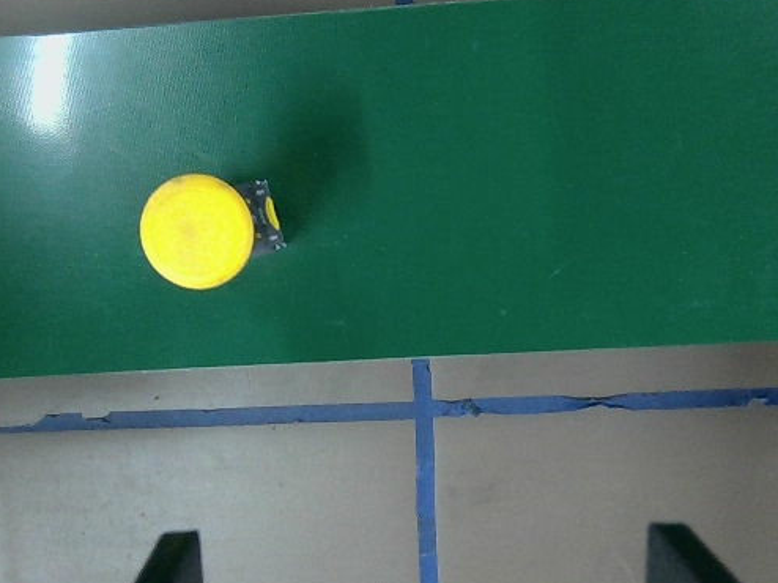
(1) Work out how far left or right the yellow button at (196, 227) is from the claw. Give it in mm.
Solution: left by 71
(2) If the hand keeps moving straight where it points, how far until the fingertips are level with the yellow button at (196, 227)? Give it in mm.
Solution: 102
(3) up/down in my cam frame to face the yellow button at (196, 227)
Solution: up
